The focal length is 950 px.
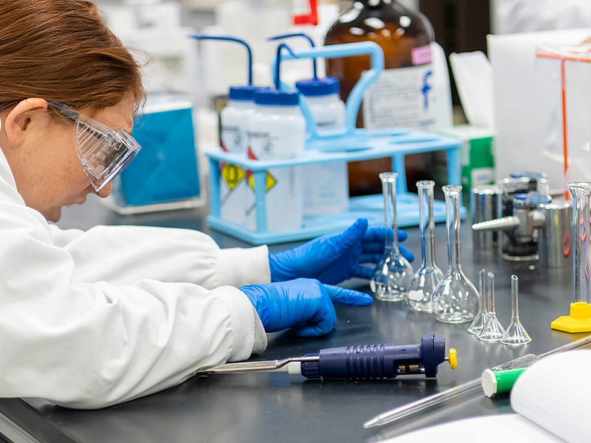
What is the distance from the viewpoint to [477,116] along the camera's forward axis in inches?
81.4

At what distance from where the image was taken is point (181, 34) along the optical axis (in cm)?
300

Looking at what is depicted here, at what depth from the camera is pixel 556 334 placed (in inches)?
43.9

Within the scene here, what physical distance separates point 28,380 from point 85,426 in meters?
0.07

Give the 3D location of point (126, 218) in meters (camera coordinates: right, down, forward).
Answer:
(-0.35, -0.01, 1.93)

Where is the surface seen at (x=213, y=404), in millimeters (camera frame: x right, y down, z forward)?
(-81, 181, 935)

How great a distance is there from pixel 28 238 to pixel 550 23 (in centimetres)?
220

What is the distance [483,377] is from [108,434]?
0.36 meters

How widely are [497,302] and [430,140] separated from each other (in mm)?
533

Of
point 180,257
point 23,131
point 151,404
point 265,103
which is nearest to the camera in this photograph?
point 151,404

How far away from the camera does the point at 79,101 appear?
112cm

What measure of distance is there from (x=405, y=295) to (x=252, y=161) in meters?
0.41

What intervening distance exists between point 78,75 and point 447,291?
0.52 m

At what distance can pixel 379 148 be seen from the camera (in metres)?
1.67

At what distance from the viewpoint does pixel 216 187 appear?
5.78 ft

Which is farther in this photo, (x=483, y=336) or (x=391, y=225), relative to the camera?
(x=391, y=225)

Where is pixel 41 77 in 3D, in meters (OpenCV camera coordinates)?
(-0.30, -0.17, 1.09)

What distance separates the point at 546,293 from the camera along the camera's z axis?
128cm

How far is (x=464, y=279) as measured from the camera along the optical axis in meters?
1.19

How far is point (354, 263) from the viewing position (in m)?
1.41

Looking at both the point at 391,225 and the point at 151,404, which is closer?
the point at 151,404

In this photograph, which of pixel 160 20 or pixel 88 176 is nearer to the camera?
pixel 88 176

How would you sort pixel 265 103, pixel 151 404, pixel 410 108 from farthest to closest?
1. pixel 410 108
2. pixel 265 103
3. pixel 151 404
